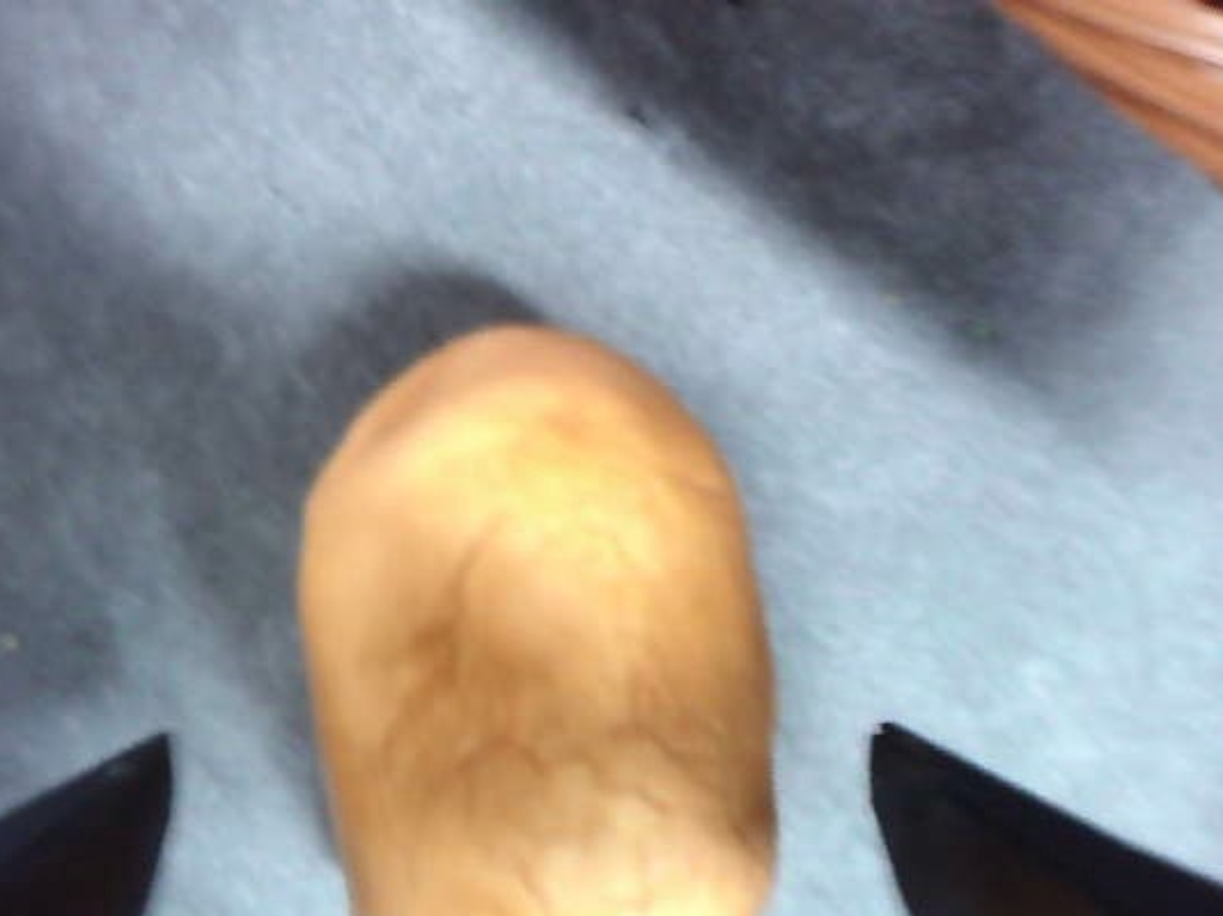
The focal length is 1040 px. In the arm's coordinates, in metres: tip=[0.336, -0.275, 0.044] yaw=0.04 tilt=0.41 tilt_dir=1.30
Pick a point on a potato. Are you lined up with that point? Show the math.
Potato: pixel (544, 715)
Spot straight below the gripper: (523, 763)
Offset right in the image ≈ -0.002 m
Offset up in the image ≈ 0.010 m
Image right, in the arm's axes = (cos(yaw), sin(yaw)) = (cos(0.04), sin(0.04)) = (0.999, 0.040)
Image up, in the arm's axes = (-sin(yaw), cos(yaw)) = (-0.040, 0.999)
Move = offset right × image right + offset up × image up = -0.002 × (0.999, 0.040) + 0.010 × (-0.040, 0.999) = (-0.002, 0.010) m
Goal = tip + move = (0.336, -0.275) + (-0.002, 0.010) = (0.334, -0.265) m
Length of the move = √((-0.002)² + 0.010²) = 0.010 m
Lined up (within 0.02 m)? 0.010 < 0.02, so yes
